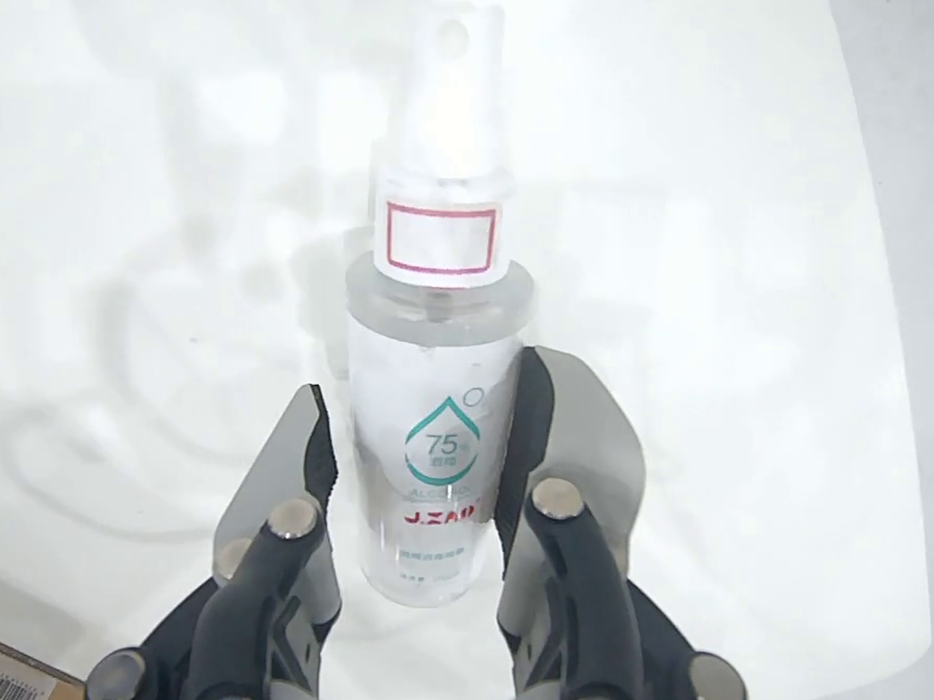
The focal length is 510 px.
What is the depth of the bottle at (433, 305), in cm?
10.0
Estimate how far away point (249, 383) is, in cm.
14.7
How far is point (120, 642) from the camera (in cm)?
23.1
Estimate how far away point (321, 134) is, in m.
0.108
